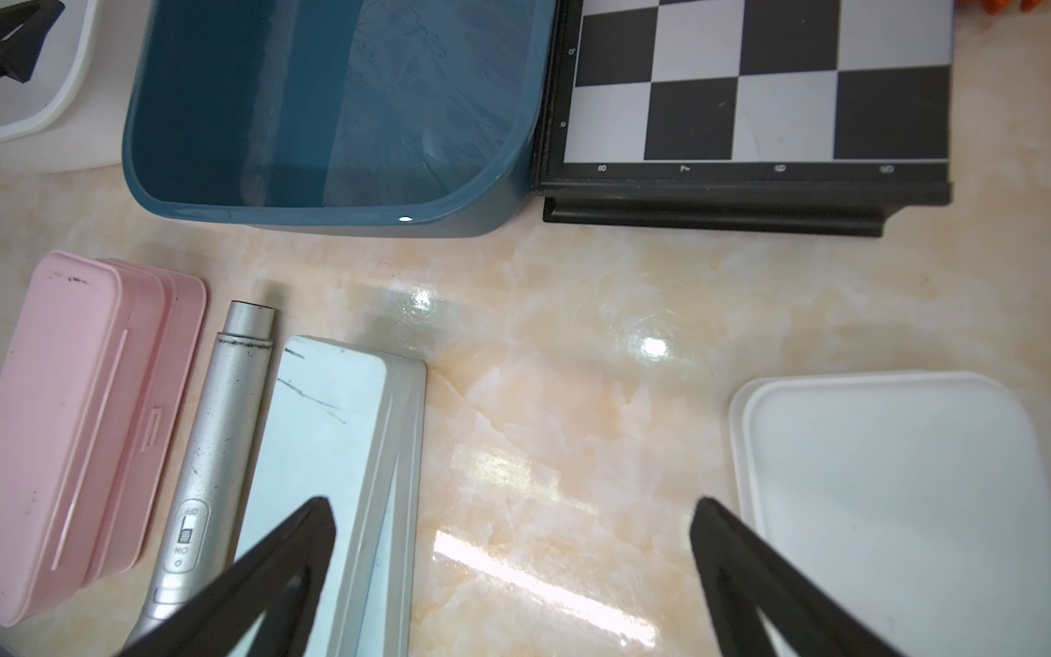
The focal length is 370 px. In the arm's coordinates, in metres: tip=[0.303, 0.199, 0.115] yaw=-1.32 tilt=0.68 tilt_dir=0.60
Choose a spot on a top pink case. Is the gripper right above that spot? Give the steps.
Top pink case: at (96, 363)
Spot straight below the gripper: (568, 454)
Offset right in the image ≈ -0.273 m
Offset up in the image ≈ 0.043 m
Image right, in the arm's axes = (cos(yaw), sin(yaw)) = (cos(-1.32), sin(-1.32)) = (0.248, -0.969)
Image up, in the arm's axes = (-sin(yaw), cos(yaw)) = (0.969, 0.248)
Move = offset right × image right + offset up × image up = -0.273 × (0.248, -0.969) + 0.043 × (0.969, 0.248) = (-0.026, 0.275) m
Goal = tip + move = (0.303, 0.199) + (-0.026, 0.275) = (0.277, 0.474) m
Distance to move = √((-0.026)² + 0.275²) = 0.276 m
Lined up (within 0.02 m)? 0.276 ≥ 0.02, so no
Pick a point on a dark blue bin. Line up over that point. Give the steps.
Dark blue bin: at (337, 117)
Spot straight below the gripper: (568, 454)
Offset right in the image ≈ -0.156 m
Offset up in the image ≈ 0.206 m
Image right, in the arm's axes = (cos(yaw), sin(yaw)) = (cos(-1.32), sin(-1.32)) = (0.248, -0.969)
Image up, in the arm's axes = (-sin(yaw), cos(yaw)) = (0.969, 0.248)
Move = offset right × image right + offset up × image up = -0.156 × (0.248, -0.969) + 0.206 × (0.969, 0.248) = (0.161, 0.202) m
Goal = tip + move = (0.303, 0.199) + (0.161, 0.202) = (0.464, 0.401) m
Distance to move = √(0.161² + 0.202²) = 0.258 m
Already lined up (within 0.02 m)? 0.258 ≥ 0.02, so no
